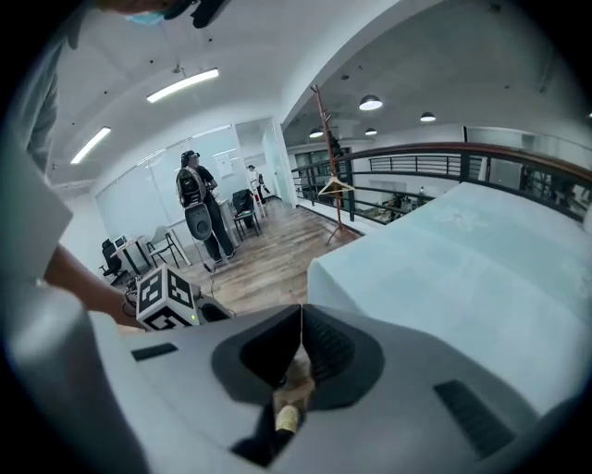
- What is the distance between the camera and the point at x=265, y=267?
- about 1.529 meters
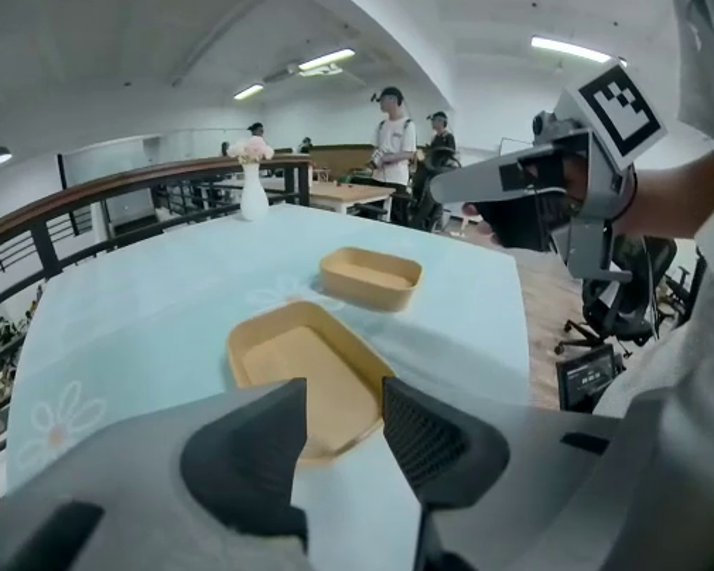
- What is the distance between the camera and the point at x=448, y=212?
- about 3.523 meters
